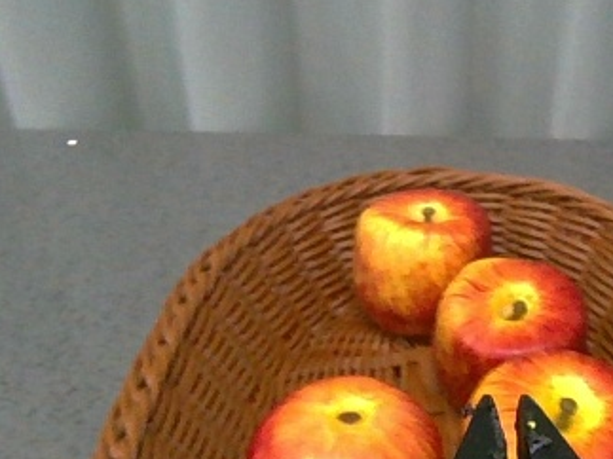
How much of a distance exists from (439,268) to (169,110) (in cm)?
41.3

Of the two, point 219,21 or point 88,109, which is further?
point 88,109

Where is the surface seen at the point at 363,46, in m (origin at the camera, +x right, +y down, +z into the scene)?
(0.047, -0.149, 0.621)

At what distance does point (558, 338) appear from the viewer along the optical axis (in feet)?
0.934

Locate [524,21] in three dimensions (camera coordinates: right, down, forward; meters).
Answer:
(0.177, -0.169, 0.600)

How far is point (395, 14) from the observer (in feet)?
1.911

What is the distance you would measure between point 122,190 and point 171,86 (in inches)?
5.54

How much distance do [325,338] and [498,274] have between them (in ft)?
0.350

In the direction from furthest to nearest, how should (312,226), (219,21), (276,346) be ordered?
(219,21) > (312,226) > (276,346)

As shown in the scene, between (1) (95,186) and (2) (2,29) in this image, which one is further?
(2) (2,29)

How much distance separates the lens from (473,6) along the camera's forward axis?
602 millimetres

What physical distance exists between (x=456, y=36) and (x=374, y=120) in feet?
0.318

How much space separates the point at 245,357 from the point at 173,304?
43 millimetres

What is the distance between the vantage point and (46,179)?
59.9cm

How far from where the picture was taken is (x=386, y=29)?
0.592m

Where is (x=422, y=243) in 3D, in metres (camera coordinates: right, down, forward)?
(0.053, 0.007, 0.343)

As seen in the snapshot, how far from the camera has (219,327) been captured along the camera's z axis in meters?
0.339

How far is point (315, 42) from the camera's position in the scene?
646mm

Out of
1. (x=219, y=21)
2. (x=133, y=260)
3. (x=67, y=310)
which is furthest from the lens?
(x=219, y=21)

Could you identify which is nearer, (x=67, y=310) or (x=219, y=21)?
(x=67, y=310)

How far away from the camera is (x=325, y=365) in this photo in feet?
1.207

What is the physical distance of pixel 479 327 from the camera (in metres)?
0.296

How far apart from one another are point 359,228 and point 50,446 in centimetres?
16.9
